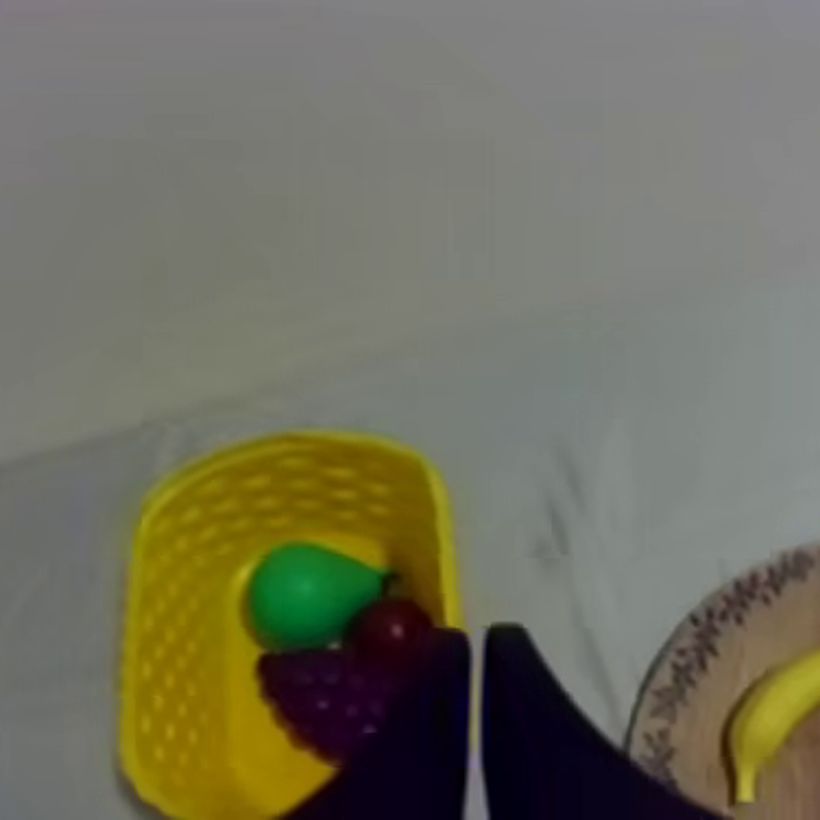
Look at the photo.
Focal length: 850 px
true width of the green pear (cm): 8.2
distance between the small red fruit at column 395, row 631 and the green pear at column 306, row 592 (cm): 6.0
the small red fruit range from camera (cm): 49.2
